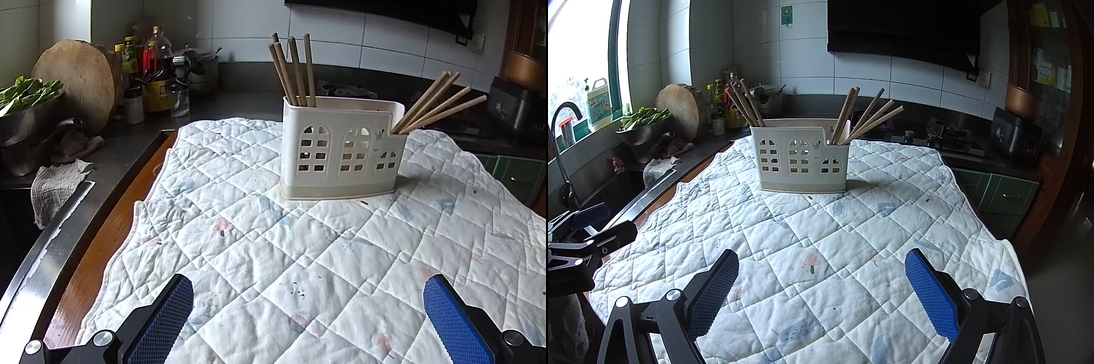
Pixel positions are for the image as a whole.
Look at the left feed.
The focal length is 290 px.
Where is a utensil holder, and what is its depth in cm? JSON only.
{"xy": [340, 149], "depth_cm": 40.1}
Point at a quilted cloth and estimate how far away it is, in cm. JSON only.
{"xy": [306, 291], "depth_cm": 28.9}
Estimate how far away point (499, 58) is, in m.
1.210
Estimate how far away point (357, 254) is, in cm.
34.1
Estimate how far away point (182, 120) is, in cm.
78.1
